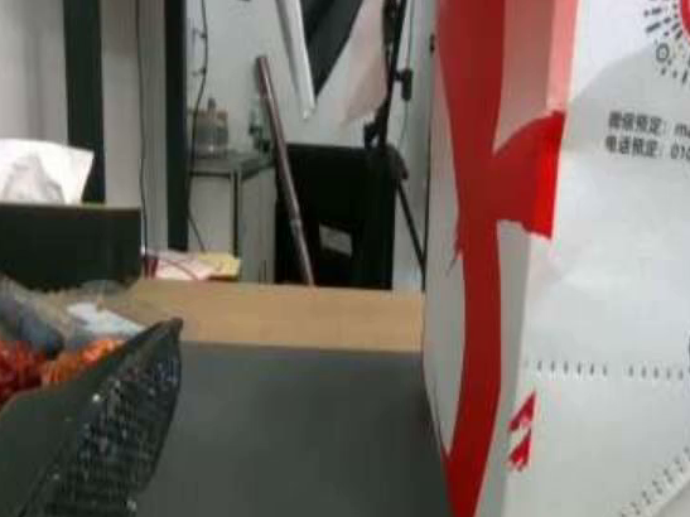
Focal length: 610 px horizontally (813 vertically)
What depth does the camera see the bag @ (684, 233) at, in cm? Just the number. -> 19.6
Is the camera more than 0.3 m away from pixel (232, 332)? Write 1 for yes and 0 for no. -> 1
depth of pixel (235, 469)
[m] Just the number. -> 0.381
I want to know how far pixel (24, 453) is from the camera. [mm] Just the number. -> 84
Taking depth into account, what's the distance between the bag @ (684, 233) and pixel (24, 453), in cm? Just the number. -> 19.4
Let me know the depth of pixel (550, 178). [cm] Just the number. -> 19.6
